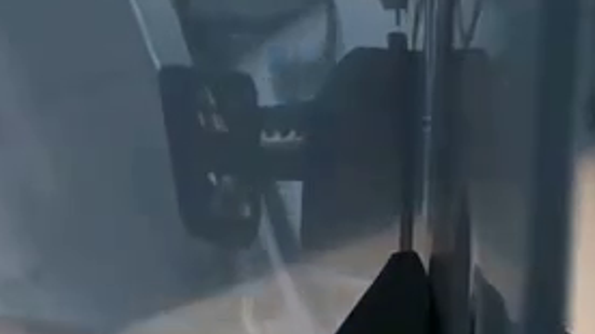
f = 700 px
Question: Pixel 240,108 and pixel 7,108: distance? In mm, please.
Answer: I'd say 86 millimeters.

Question: What's the z-distance of pixel 85,315 from the camera? In mm, please.
Answer: The depth is 277 millimeters.

Question: In this picture, how far from the camera is pixel 78,272? In mm, please.
Answer: Close to 273 millimeters.

Question: Camera distance of pixel 240,108? In mm, please.
Answer: Its depth is about 245 millimeters.

Question: What depth would a depth sensor at the camera report for pixel 309,220? In mm, please.
Answer: Estimated at 250 millimeters.

Question: From where this photo was taken, how far away is pixel 7,108? In mm, please.
Answer: The depth is 261 millimeters.

Question: Depth reading at pixel 294,14? In mm, please.
Answer: Around 234 millimeters.

